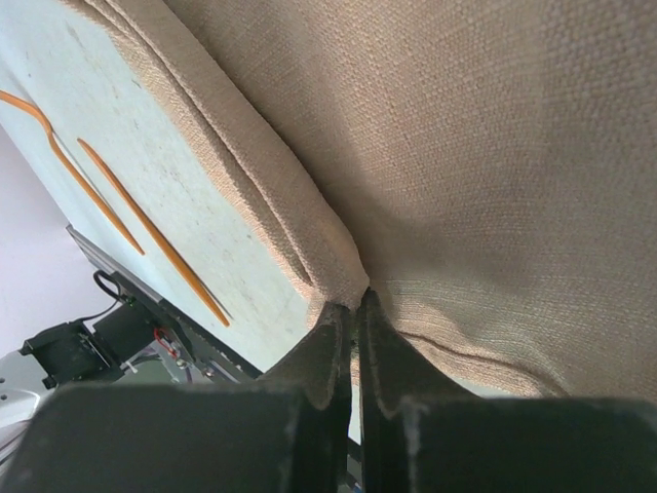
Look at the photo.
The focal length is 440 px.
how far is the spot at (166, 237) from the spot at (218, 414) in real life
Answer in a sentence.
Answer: They're about 334 mm apart.
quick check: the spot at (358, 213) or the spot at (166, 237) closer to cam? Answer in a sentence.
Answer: Pretty sure it's the spot at (358, 213).
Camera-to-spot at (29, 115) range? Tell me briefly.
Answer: 455 mm, roughly.
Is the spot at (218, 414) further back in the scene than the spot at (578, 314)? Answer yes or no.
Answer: no
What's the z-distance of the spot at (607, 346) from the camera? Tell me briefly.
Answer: Around 88 mm.
